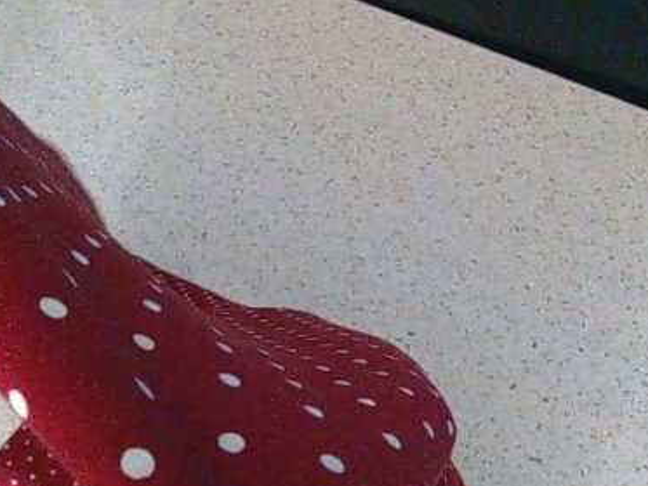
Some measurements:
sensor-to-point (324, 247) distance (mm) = 490
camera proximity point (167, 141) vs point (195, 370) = point (195, 370)
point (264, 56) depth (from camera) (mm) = 600
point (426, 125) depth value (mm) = 543
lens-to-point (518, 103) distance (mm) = 546
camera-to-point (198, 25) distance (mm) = 631
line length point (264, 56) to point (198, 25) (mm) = 79
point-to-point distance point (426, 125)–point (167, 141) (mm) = 208
